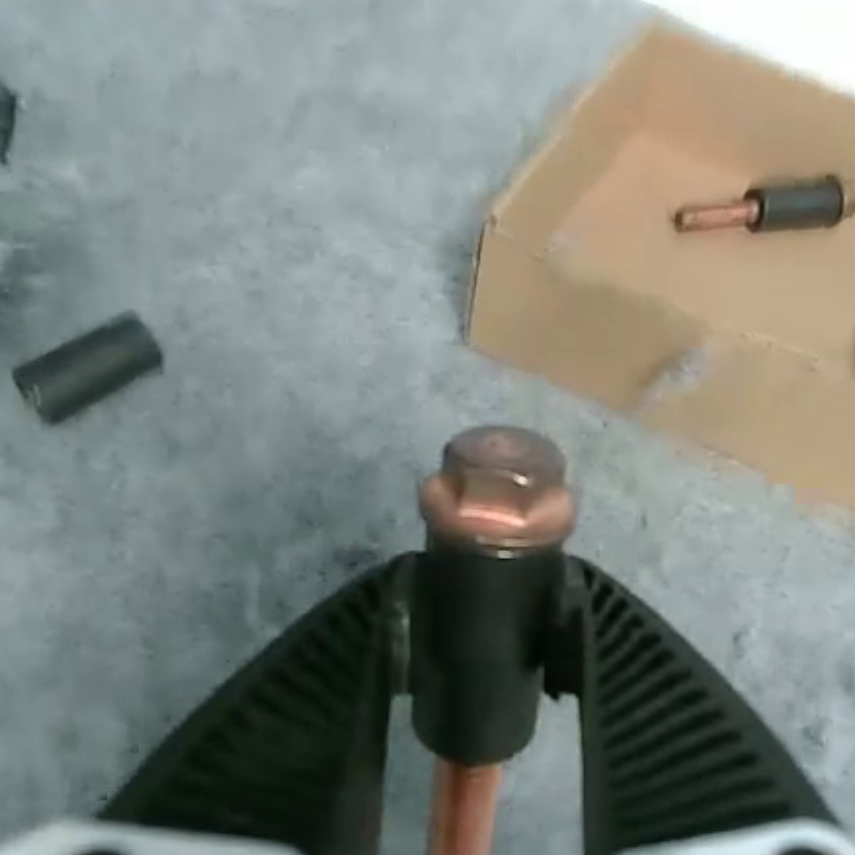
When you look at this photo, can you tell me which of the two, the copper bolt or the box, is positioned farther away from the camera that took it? the box
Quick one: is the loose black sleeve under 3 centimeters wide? yes
